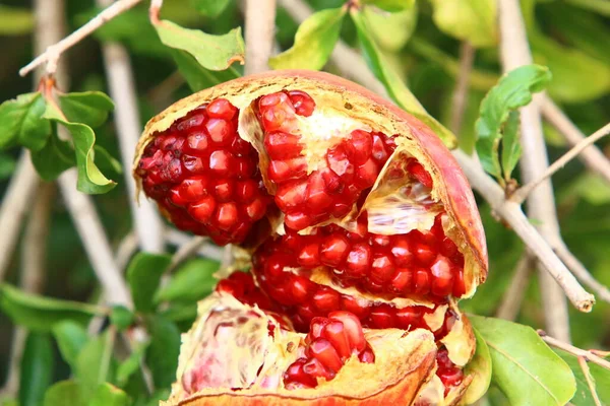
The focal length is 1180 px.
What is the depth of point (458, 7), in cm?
40.1
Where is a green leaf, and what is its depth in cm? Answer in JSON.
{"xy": [395, 81], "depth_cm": 34.8}
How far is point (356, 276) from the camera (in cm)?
32.5
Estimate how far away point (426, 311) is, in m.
0.323
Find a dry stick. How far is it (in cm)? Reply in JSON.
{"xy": [525, 231], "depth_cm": 32.3}
